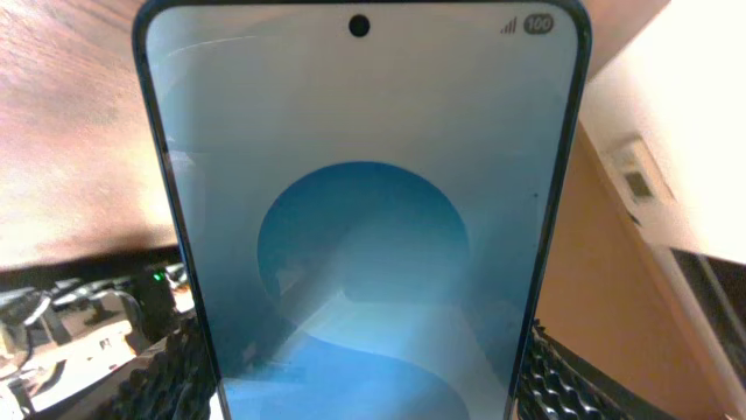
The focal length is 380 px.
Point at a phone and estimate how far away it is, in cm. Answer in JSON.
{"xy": [364, 121], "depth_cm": 6.9}
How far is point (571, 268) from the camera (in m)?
0.866
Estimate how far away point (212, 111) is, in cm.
6.8
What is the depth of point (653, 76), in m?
0.549
